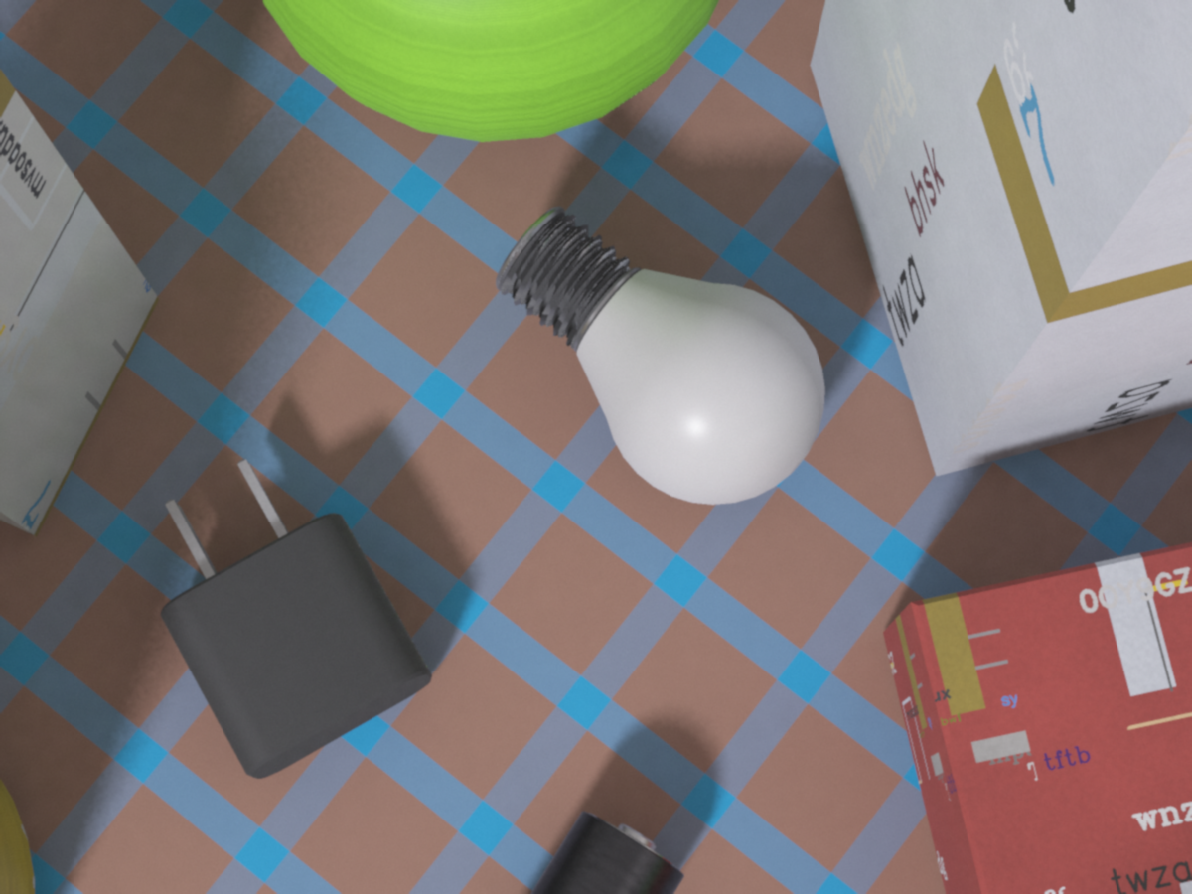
**Question:** What is the distance between the camera and the bulb at column 675, row 364?
**Answer:** 13.6 in

**Question:** What's the additional depth of the spot at column 793, row 464 compared with the spot at column 991, row 308?
**Answer:** 1.9 in

**Question:** How far away from the viewer does the charger at column 292, row 640 sit?
**Answer:** 13.8 in

**Question:** What is the depth value of the spot at column 293, row 754?
**Answer:** 14.0 in

**Question:** Less than 9.2 in from the camera: is that where the spot at column 99, row 267 is?
**Answer:** nope

**Question:** Tell me how far into the scene the spot at column 857, row 72 sits, measured from the camera.
**Answer:** 13.8 in

